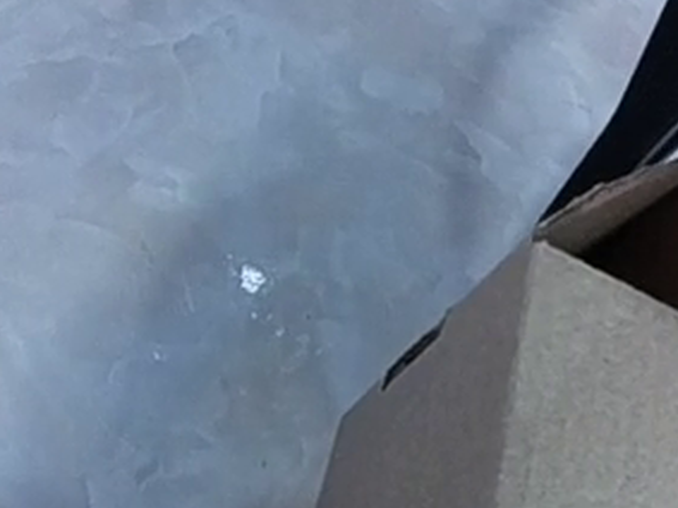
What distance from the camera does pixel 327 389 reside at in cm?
19.6

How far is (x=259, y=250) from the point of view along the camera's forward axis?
207mm

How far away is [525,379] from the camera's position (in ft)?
0.341

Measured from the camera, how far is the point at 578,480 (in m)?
0.099

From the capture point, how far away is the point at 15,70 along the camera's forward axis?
210 mm

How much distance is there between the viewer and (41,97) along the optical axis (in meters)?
0.209

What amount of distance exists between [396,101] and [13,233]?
113mm

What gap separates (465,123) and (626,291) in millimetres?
138

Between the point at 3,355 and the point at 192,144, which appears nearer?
the point at 3,355

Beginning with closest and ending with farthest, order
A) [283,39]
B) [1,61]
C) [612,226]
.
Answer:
[612,226] → [1,61] → [283,39]

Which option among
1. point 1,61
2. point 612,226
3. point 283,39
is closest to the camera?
point 612,226

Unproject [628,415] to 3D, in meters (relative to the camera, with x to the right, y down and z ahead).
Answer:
(0.038, 0.021, 0.105)

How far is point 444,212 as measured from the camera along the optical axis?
22.9cm

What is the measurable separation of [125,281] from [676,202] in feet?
0.398

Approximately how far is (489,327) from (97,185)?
4.68 inches

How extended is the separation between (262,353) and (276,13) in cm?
10.6

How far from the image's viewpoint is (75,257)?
0.192 meters

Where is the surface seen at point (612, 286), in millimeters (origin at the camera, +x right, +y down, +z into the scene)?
(39, 4, 115)

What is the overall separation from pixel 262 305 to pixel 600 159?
0.291 ft

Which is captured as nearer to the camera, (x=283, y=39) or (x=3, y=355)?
(x=3, y=355)

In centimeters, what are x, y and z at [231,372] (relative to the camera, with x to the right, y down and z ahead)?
(-2.5, 2.7, 19.1)

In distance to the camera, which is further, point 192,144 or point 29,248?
point 192,144

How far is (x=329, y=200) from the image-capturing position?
220 mm
